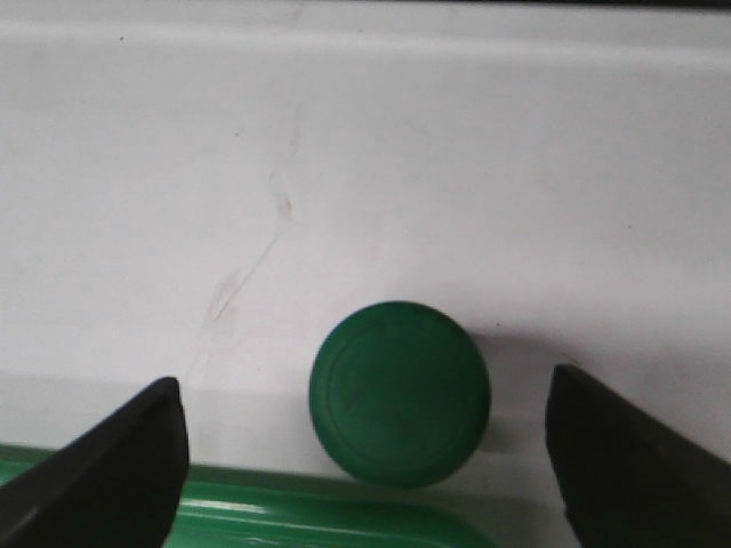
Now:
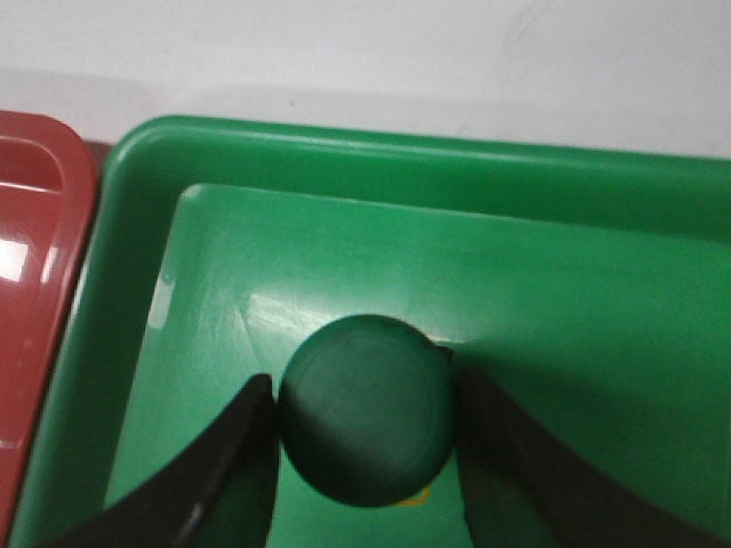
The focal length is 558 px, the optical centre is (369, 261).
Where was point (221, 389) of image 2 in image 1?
out of view
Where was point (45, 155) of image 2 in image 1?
out of view
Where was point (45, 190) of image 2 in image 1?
out of view
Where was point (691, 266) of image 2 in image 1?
out of view
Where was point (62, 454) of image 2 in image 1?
out of view
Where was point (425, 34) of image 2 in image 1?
[120, 340]
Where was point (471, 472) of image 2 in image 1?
on the gripper
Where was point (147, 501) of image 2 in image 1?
on the gripper
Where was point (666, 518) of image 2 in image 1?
on the gripper
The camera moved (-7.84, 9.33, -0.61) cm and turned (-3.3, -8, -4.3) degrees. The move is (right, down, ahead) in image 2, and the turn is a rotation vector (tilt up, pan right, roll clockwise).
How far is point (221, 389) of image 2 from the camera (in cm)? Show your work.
Match in image 1: out of view, so can't triangulate
Depth ≈ 20.5 cm
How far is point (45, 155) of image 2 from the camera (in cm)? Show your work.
Match in image 1: out of view, so can't triangulate
Depth ≈ 20.3 cm
